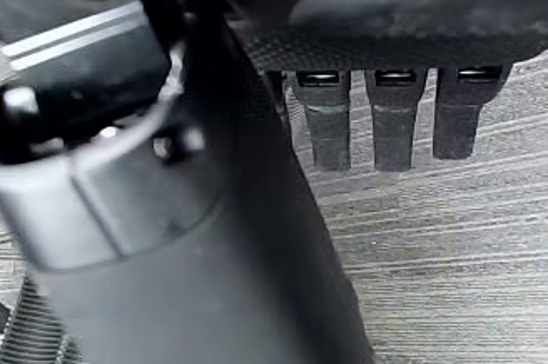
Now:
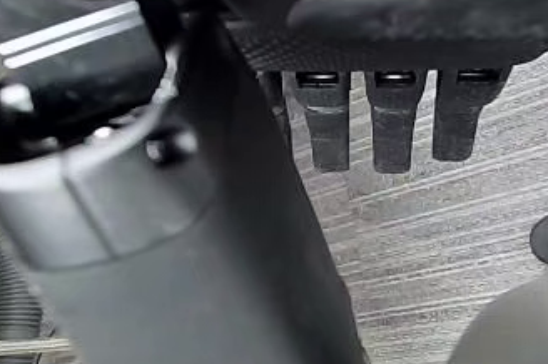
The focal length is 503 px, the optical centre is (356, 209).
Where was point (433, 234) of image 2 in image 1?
[480, 186]
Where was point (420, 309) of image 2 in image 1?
[457, 262]
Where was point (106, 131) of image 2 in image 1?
on the gripper
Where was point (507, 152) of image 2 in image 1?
out of view
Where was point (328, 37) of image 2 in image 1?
on the gripper
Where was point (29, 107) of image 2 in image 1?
on the gripper
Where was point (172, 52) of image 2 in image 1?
on the gripper
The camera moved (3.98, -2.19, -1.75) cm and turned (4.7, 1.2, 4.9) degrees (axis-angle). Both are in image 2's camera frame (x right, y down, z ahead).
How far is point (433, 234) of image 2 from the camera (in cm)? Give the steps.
In image 1: (480, 186)
Lens distortion: small
With the camera's turn undone = (480, 186) rotated by (-4.7, -1.2, -4.9) degrees = (468, 217)
Parallax in x = 468 - 433 = 35 px
Pixels from centre = 468 - 356 = 112 px
Depth = (focal length · move right - pixels from centre · move ahead) / parallax = (503 · 3.98 - 112 · (-1.75)) / 35 = (2001.94 - (-196)) / 35 = 2197.94 / 35 = 62.8 cm
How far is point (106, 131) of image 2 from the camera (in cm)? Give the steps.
In image 1: it moves with the camera, so can't triangulate
Depth by eye ≈ 4.3 cm
